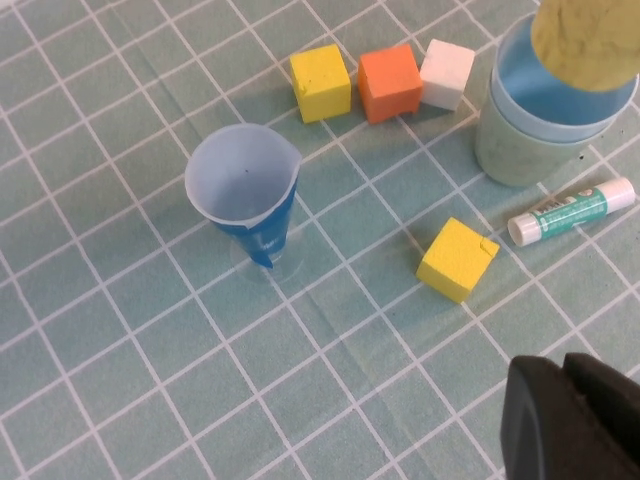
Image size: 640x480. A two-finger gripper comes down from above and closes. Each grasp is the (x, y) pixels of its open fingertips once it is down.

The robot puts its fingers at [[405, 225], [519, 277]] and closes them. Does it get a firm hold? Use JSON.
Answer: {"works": true}

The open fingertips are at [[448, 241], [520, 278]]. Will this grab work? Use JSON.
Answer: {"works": false, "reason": "finger_hits_object"}

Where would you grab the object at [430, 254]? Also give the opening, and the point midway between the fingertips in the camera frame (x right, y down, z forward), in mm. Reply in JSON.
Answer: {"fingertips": [[415, 242], [491, 290]], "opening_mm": 57, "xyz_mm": [85, 12, 399]}

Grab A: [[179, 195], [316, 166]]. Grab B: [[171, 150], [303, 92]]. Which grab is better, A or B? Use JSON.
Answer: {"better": "A", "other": "misses"}

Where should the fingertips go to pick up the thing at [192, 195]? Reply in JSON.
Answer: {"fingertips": [[178, 219], [322, 172]]}

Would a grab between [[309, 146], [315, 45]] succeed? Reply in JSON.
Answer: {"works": true}

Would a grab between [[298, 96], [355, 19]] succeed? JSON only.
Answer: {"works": false, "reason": "finger_hits_object"}

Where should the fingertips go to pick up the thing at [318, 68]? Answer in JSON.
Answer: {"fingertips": [[289, 134], [350, 54]]}

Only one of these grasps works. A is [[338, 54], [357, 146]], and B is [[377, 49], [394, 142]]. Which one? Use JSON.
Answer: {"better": "B", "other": "blocked"}

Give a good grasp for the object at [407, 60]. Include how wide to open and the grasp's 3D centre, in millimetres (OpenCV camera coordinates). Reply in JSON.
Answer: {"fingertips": [[375, 46], [393, 145]], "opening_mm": 83, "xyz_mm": [45, -111, 441]}

